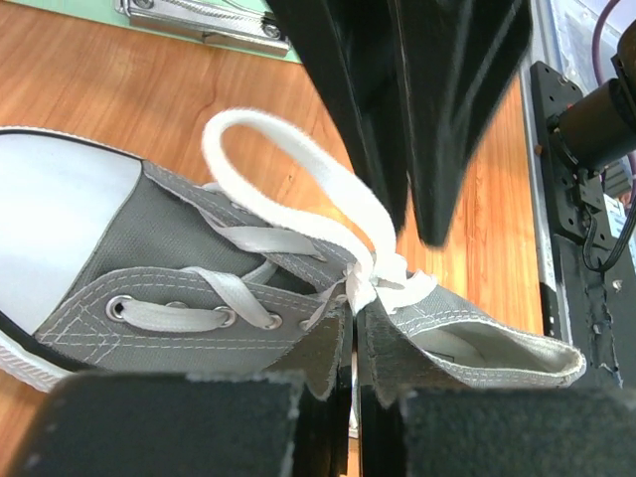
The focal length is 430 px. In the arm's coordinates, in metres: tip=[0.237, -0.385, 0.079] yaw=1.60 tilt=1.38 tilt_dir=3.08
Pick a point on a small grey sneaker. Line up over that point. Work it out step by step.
Small grey sneaker: pixel (180, 229)
Where the gripper would land: (356, 292)
Error right in the image ≈ -0.059 m
Error up in the image ≈ 0.020 m
Image right, in the arm's axes = (cos(yaw), sin(yaw)) = (cos(1.60), sin(1.60)) = (-0.029, 1.000)
Image up, in the arm's axes = (-sin(yaw), cos(yaw)) = (-1.000, -0.029)
Move = error right × image right + error up × image up = -0.059 × (-0.029, 1.000) + 0.020 × (-1.000, -0.029) = (-0.018, -0.060) m
Target = tip + move = (0.237, -0.385) + (-0.018, -0.060) = (0.219, -0.445) m
Distance to move = √((-0.018)² + (-0.060)²) = 0.063 m
Already lined up (within 0.02 m)? 0.063 ≥ 0.02, so no
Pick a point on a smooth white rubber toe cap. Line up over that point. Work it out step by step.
Smooth white rubber toe cap: pixel (26, 224)
Where the gripper would land: (356, 292)
Error right in the image ≈ -0.103 m
Error up in the image ≈ 0.012 m
Image right, in the arm's axes = (cos(yaw), sin(yaw)) = (cos(1.60), sin(1.60)) = (-0.029, 1.000)
Image up, in the arm's axes = (-sin(yaw), cos(yaw)) = (-1.000, -0.029)
Move = error right × image right + error up × image up = -0.103 × (-0.029, 1.000) + 0.012 × (-1.000, -0.029) = (-0.009, -0.103) m
Target = tip + move = (0.237, -0.385) + (-0.009, -0.103) = (0.228, -0.488) m
Distance to move = √((-0.009)² + (-0.103)²) = 0.103 m
Already lined up (within 0.02 m)? 0.103 ≥ 0.02, so no
